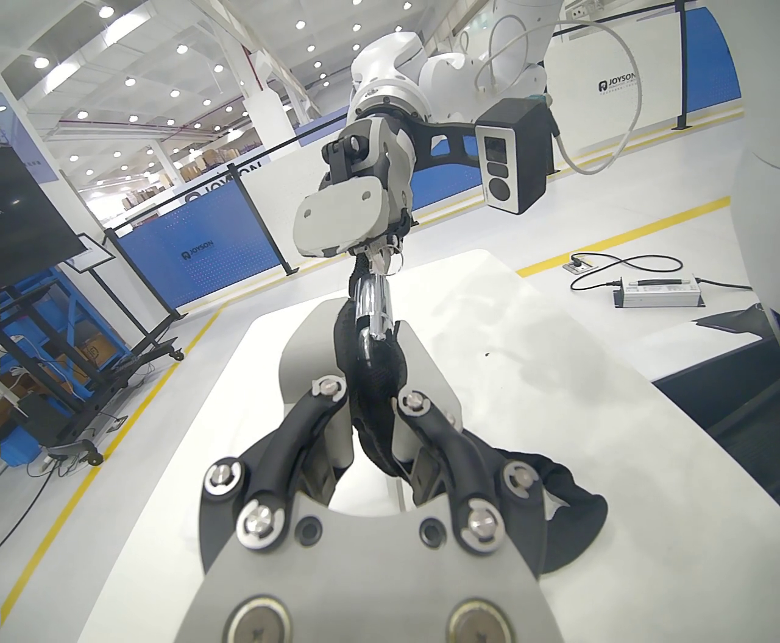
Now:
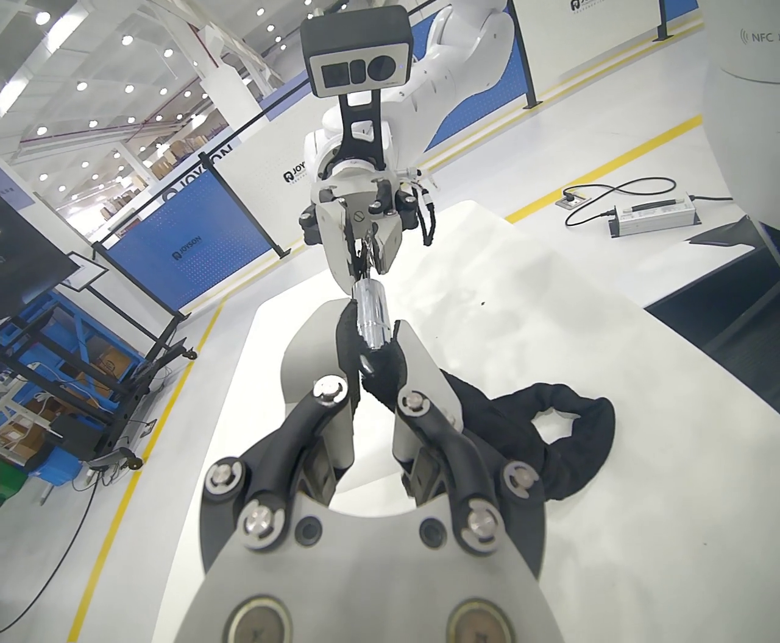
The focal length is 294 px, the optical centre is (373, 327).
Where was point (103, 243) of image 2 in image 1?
[116, 231]
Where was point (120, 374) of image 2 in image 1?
[101, 363]
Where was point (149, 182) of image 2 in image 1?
[175, 182]
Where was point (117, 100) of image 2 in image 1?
[161, 101]
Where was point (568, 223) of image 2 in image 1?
[573, 287]
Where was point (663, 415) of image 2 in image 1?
[673, 506]
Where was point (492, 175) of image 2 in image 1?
[504, 230]
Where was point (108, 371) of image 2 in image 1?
[90, 358]
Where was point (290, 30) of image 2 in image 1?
[335, 69]
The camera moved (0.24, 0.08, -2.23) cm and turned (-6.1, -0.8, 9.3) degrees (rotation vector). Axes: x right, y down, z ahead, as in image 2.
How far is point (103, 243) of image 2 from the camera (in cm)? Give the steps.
Same point in image 1: (116, 231)
Lens distortion: too large to triangulate
Estimated depth ≈ 300.4 cm
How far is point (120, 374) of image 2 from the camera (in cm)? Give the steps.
Same point in image 1: (101, 363)
Lens distortion: too large to triangulate
Estimated depth ≈ 252.7 cm
